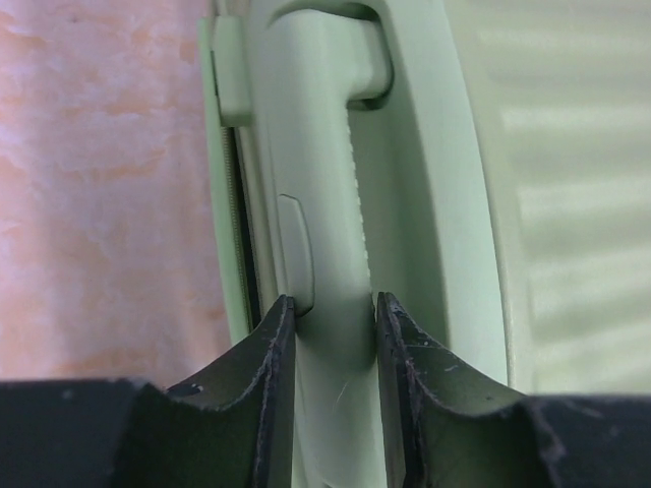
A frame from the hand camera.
how far is the point at (504, 191) from the point at (97, 374) in real life
No need to be exact. Use a full sentence. The vector from the point at (97, 374) to the point at (504, 191) has a length of 32 cm.
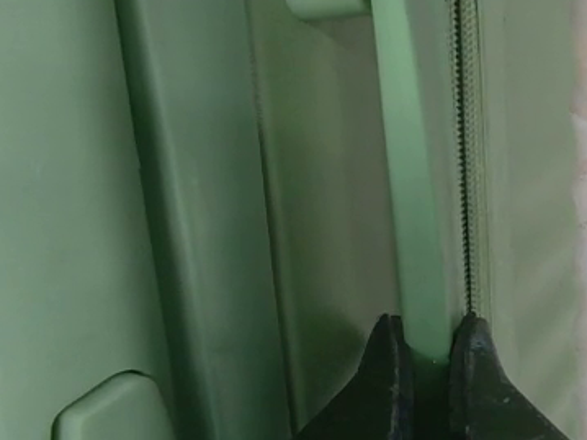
how far is the point at (560, 18) from the point at (406, 381) in real life
No need to be exact. Use a full sentence. The vector from the point at (406, 381) to the point at (560, 18) has a length of 21 cm.
